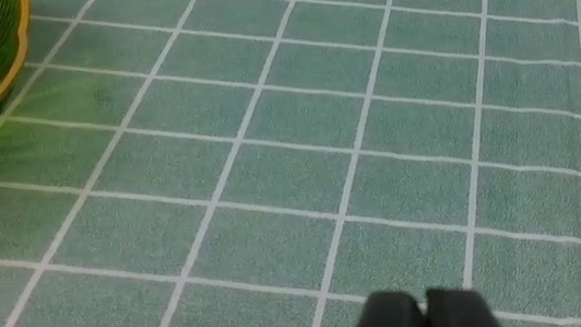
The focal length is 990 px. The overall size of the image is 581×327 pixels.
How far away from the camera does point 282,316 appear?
319 millimetres

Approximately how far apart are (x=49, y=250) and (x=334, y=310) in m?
0.100

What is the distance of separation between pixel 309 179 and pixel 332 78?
0.230 ft

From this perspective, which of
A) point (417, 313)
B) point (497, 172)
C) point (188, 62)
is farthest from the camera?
point (188, 62)

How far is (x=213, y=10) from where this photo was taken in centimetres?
47.3

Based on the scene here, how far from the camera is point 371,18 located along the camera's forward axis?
1.533 feet

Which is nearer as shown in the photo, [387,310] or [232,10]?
[387,310]

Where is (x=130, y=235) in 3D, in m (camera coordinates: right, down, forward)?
(-0.055, 0.025, 0.351)

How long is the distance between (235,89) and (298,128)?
40mm

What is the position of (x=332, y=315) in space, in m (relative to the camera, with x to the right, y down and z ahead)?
(0.014, 0.048, 0.318)

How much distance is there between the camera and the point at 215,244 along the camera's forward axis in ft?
1.135

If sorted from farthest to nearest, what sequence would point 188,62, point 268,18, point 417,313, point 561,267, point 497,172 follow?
point 268,18, point 188,62, point 497,172, point 561,267, point 417,313

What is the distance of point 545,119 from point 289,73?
11.1 cm

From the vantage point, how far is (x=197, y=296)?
0.327m

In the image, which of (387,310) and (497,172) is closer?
(387,310)

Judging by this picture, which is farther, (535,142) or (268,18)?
(268,18)

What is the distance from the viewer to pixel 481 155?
0.381m

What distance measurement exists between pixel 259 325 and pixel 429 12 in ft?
0.693

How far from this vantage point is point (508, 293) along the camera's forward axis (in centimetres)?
32.3

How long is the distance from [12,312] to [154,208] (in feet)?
0.200

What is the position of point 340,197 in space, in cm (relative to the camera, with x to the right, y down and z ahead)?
(1.8, 1.2, 36.3)

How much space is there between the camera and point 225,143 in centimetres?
39.0

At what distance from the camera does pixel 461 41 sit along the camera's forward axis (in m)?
0.450
